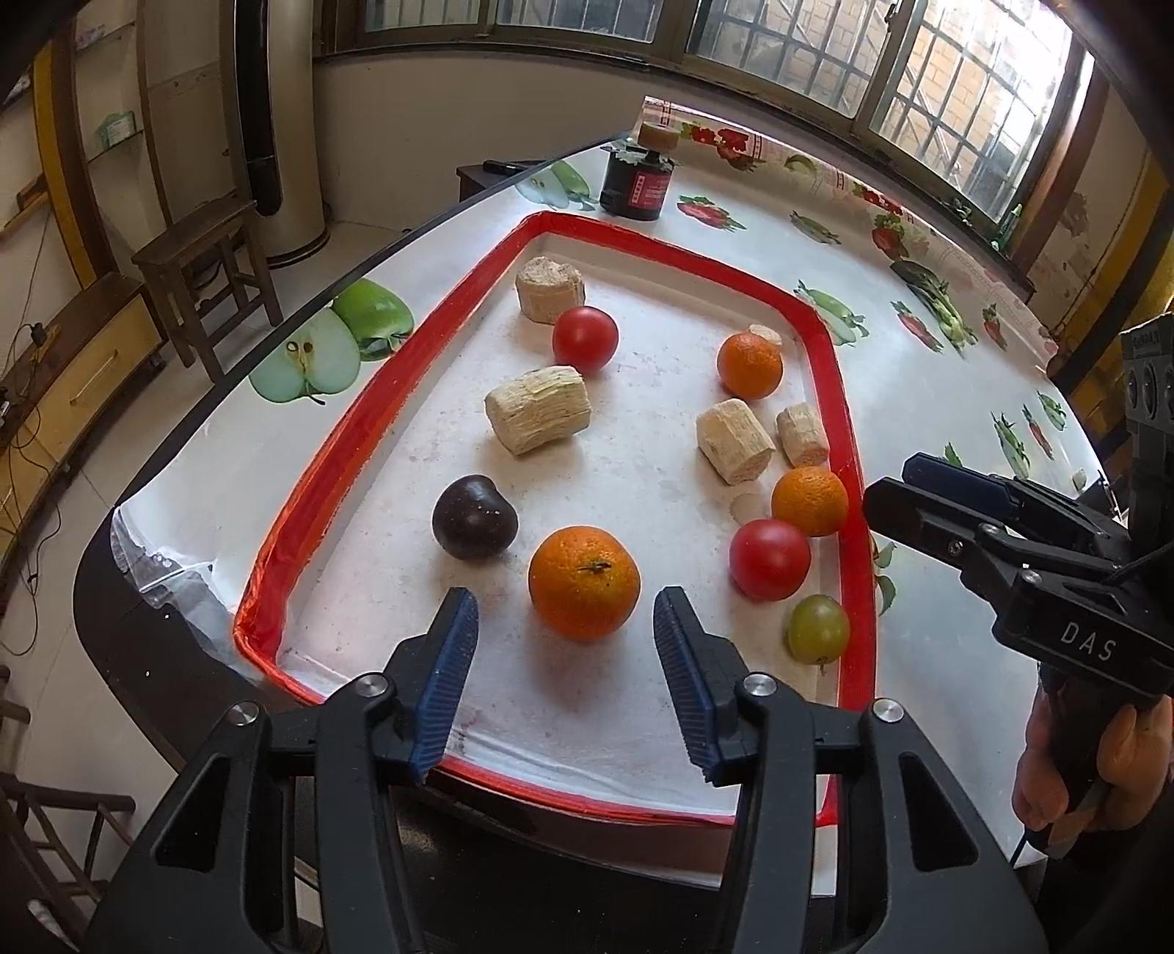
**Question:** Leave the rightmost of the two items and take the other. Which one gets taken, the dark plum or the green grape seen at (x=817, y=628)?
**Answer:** the dark plum

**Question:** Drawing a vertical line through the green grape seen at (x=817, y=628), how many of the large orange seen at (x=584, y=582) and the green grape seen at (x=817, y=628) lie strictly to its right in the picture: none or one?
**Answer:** none

